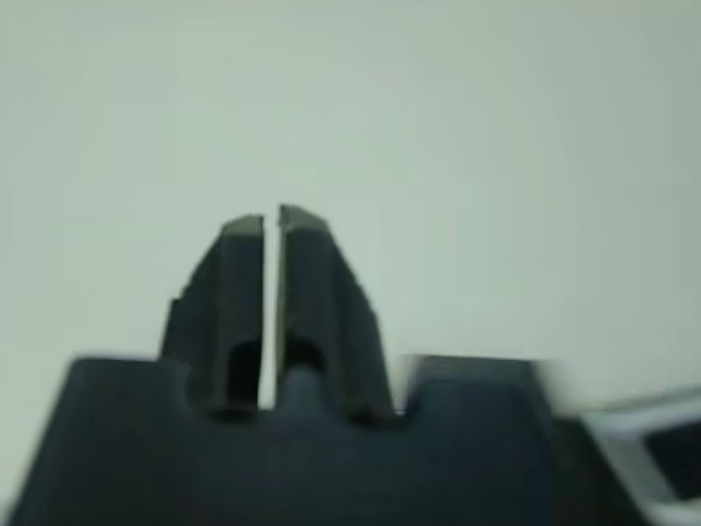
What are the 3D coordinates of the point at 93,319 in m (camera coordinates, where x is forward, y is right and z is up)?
(0.224, -0.115, -0.026)

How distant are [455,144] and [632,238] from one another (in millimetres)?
122

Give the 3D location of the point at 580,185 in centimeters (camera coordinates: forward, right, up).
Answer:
(36.6, 14.4, 4.9)

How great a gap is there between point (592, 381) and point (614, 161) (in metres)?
0.199

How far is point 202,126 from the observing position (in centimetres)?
35.5

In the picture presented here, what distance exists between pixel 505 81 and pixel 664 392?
0.988 feet

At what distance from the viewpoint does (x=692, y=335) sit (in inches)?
11.11

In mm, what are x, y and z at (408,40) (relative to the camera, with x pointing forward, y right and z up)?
(516, 53, 210)

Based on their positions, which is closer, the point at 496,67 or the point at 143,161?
the point at 143,161

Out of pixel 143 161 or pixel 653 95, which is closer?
pixel 143 161

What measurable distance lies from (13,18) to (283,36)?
0.252 m

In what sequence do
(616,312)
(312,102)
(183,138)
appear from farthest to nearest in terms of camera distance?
(312,102) > (183,138) > (616,312)

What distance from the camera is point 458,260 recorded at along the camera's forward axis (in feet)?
0.964

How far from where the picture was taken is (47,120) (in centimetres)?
33.3

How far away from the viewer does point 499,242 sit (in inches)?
12.21

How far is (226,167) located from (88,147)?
91mm

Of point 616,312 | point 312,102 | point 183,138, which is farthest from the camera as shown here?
point 312,102

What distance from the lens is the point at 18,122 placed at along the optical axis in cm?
32.8

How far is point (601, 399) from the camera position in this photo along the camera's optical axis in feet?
0.803

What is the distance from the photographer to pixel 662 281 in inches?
12.16

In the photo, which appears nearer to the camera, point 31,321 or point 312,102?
point 31,321

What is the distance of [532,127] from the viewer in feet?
1.357

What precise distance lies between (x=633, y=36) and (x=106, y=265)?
0.586 meters
